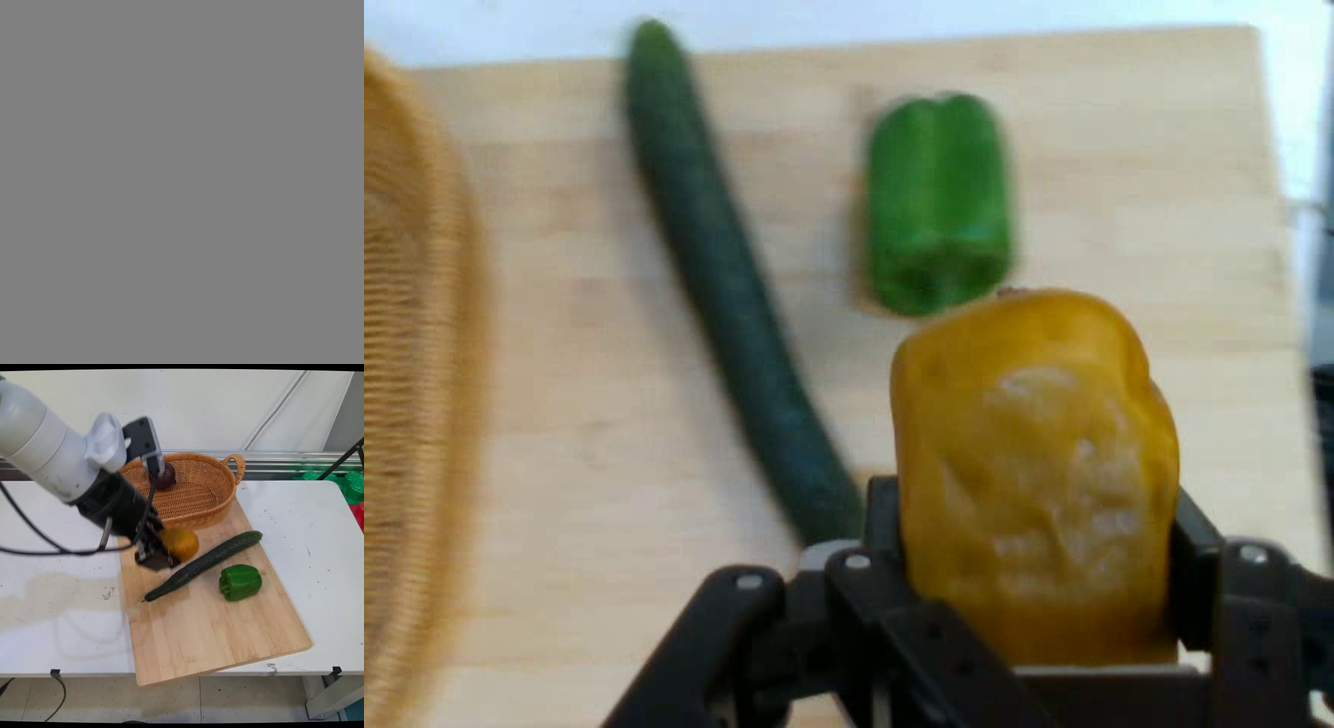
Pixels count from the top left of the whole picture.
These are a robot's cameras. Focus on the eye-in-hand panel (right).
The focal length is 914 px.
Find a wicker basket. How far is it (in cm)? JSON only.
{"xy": [402, 453], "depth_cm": 39.6}
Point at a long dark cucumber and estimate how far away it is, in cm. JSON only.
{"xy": [729, 325], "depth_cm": 37.7}
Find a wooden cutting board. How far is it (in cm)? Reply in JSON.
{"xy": [576, 500], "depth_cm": 39.1}
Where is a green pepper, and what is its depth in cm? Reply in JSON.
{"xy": [938, 201], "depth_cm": 35.3}
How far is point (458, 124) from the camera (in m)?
0.45
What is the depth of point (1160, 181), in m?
0.42
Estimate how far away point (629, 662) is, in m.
0.37
